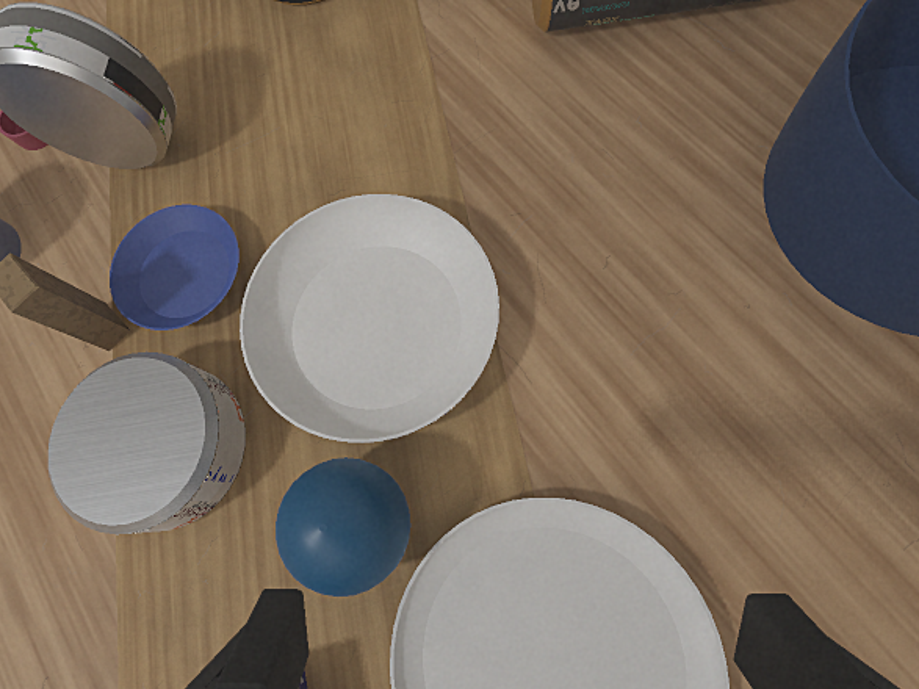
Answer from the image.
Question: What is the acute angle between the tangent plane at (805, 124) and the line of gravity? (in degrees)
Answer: 3°.

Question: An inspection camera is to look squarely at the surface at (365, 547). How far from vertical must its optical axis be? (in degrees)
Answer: 37°.

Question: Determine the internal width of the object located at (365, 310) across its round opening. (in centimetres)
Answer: 12.6 cm.

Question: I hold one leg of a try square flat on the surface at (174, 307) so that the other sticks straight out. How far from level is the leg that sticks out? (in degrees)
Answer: 90°.

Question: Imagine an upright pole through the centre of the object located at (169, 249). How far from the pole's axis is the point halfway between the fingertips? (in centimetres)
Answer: 23.1 cm.

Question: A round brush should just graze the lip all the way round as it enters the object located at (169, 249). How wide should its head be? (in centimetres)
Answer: 7.3 cm.

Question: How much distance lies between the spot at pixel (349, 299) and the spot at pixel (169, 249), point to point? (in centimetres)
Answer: 11.5 cm.

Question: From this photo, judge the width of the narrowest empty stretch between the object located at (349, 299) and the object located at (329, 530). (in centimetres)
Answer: 0.8 cm.

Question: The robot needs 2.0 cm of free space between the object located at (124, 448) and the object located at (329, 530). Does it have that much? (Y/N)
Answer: Y.

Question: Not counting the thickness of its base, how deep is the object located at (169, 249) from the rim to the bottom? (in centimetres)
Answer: 1.0 cm.

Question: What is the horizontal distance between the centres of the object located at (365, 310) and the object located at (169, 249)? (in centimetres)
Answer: 11.8 cm.

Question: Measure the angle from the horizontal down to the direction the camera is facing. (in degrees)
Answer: 72°.

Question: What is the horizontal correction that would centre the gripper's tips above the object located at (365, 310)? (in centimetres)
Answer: 13.2 cm.

